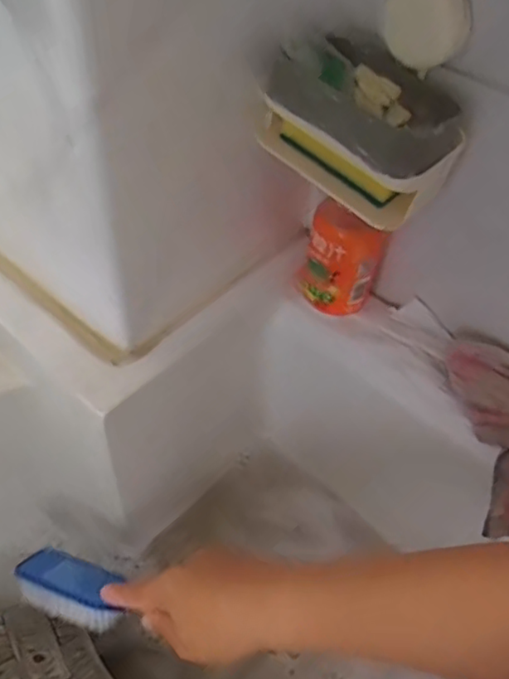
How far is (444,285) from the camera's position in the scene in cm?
56.7

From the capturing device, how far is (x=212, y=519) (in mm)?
659

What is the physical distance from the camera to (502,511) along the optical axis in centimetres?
48.5

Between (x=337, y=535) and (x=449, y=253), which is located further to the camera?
(x=337, y=535)

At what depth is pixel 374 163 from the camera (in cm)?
39.8

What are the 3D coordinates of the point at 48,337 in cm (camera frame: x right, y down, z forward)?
(-17.5, -0.1, 53.2)

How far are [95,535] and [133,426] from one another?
13.5 cm

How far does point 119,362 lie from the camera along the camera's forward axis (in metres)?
0.516

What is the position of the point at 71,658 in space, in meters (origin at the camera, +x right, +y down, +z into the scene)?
(-0.140, 0.244, 0.484)

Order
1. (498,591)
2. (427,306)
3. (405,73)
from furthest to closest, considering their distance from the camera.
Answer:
(427,306) → (405,73) → (498,591)

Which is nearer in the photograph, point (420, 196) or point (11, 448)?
point (420, 196)

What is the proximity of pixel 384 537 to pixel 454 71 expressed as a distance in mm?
443

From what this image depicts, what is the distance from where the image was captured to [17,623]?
1.720ft

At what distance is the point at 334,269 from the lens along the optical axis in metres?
0.553

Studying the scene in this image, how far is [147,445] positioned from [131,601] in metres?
0.277

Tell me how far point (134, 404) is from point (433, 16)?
0.495 metres

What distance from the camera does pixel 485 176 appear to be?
46.5 centimetres

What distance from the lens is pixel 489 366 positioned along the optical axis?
0.528 m

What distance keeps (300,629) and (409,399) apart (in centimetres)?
24.6

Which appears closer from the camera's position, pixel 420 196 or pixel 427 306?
pixel 420 196

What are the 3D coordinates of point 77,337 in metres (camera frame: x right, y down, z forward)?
(-0.150, -0.001, 0.532)

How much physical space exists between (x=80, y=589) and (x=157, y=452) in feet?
0.772

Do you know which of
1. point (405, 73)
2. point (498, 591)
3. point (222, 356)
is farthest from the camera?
point (222, 356)
